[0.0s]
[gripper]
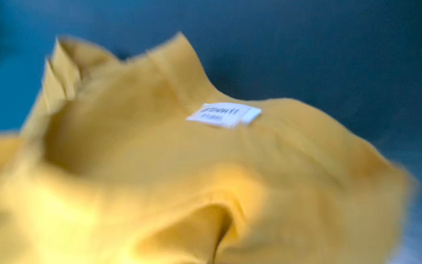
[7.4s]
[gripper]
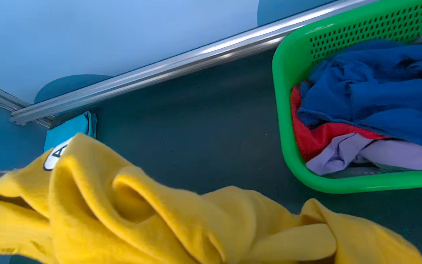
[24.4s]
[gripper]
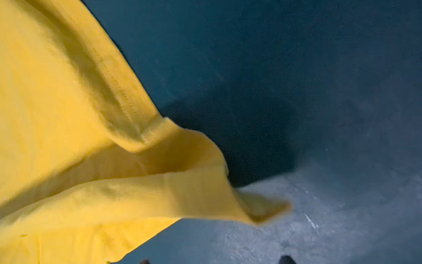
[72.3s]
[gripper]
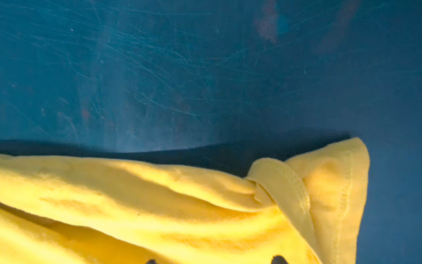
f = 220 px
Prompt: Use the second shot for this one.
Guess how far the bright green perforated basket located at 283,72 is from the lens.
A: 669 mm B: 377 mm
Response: B: 377 mm

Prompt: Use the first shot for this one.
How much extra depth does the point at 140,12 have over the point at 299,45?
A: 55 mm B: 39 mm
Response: A: 55 mm

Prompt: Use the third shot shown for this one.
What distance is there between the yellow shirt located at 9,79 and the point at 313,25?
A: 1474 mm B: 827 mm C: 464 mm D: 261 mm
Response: D: 261 mm

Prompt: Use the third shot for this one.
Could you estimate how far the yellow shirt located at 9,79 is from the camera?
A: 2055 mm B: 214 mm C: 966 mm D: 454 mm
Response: B: 214 mm

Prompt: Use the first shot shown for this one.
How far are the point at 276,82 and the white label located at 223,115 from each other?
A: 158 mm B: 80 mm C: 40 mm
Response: C: 40 mm

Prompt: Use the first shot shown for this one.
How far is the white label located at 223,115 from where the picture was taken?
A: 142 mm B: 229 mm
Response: A: 142 mm

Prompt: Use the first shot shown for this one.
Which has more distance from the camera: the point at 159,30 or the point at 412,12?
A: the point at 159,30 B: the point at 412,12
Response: A: the point at 159,30

